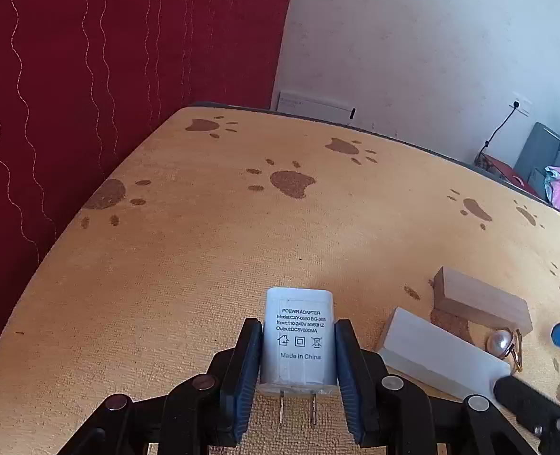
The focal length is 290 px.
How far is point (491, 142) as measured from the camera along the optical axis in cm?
134.0

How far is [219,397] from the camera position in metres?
0.073

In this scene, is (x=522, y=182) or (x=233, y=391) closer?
(x=233, y=391)

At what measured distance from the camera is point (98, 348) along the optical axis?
0.386 feet

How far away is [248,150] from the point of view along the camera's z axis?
11.31 inches

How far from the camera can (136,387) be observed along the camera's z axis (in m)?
0.108

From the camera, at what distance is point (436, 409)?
62 millimetres

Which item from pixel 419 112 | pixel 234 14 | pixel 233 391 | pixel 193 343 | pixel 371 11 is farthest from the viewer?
pixel 419 112

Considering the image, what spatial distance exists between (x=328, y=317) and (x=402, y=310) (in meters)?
0.055

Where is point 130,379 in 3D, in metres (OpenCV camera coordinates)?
(-0.071, 0.069, 0.110)

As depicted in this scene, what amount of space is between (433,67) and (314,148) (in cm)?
138.1

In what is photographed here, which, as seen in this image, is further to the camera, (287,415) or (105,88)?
(105,88)

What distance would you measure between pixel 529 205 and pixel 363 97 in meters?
1.208

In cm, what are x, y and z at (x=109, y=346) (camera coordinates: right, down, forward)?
(-8.6, 5.7, 12.0)

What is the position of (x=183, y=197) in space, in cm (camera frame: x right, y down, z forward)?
(-7.4, -2.4, 21.6)

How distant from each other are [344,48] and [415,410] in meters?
1.549

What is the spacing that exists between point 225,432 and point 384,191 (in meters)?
0.254

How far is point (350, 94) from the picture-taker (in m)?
1.394

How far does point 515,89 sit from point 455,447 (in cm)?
187.9

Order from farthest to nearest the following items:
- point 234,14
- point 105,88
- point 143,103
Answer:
point 234,14 > point 143,103 > point 105,88

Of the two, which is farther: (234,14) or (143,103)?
(234,14)

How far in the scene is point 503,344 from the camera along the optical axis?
13.2 cm

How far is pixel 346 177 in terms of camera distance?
0.275 meters
